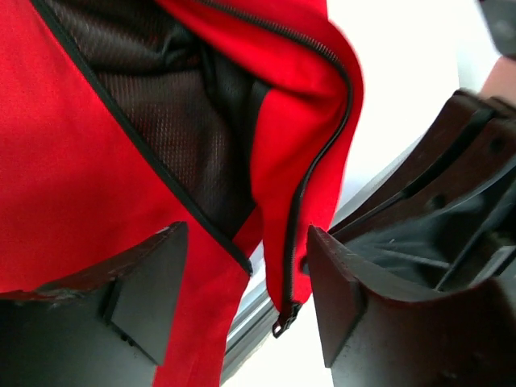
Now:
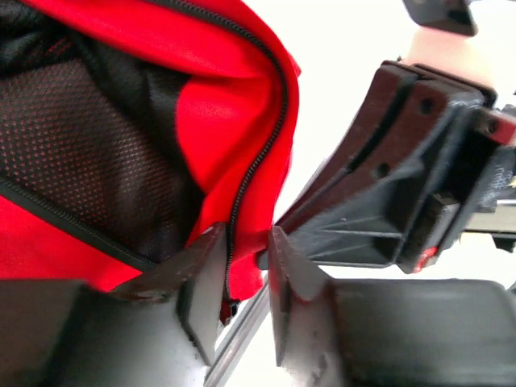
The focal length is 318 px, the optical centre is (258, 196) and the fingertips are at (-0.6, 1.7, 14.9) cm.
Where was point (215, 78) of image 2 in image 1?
[293, 91]
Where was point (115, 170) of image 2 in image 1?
[206, 153]
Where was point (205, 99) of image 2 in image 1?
[281, 106]
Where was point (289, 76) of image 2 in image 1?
[355, 98]
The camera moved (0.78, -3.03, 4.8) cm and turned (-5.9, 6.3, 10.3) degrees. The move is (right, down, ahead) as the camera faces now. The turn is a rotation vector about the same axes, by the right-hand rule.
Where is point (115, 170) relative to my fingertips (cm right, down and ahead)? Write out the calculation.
Match in image 1: (206, 153)
Lens distortion: small
Without the rotation = (206, 153) rotated by (5.9, -6.3, -10.3) degrees = (158, 131)
Shift in x = 158 − 115 = 43 px
Pixels from centre = 158 − 258 = -100 px
Depth = (focal length × move right − pixels from centre × move ahead) / shift = (318 × 0.78 − (-100) × 4.8) / 43 = (248.04 − (-480)) / 43 = 728.04 / 43 = 16.9 cm
Right of the camera = (x − centre x) × depth / focal length = (115 − 258) × 16.9 / 318 = -7.6 cm
Down from the camera = (y − centre y) × depth / focal length = (170 − 196) × 16.9 / 318 = -1.4 cm
Offset = (right, down, depth) − fingertips = (-7.6, -1.4, 16.9) − (-0.6, 1.7, 14.9) = (-7.0, -3.1, 2.0) cm
Between the fingers? no
